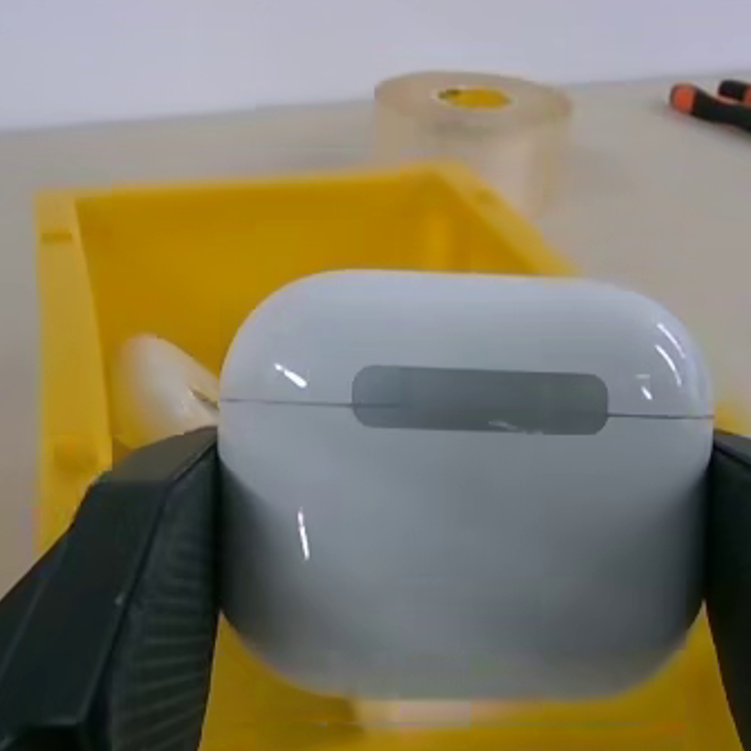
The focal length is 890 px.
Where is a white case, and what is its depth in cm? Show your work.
Pixel: (465, 478)
Opposite edges: (223, 481), (702, 494)
Size in the image = √((702 - 223)² + (494 - 481)²) = 479 px
True size ≈ 4.9 cm
Distance from the camera = focal length · true size / size in the image = 890 · 4.9 / 479 = 9.1 cm
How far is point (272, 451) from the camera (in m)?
0.087
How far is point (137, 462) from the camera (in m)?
0.087
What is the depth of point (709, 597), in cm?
9.3
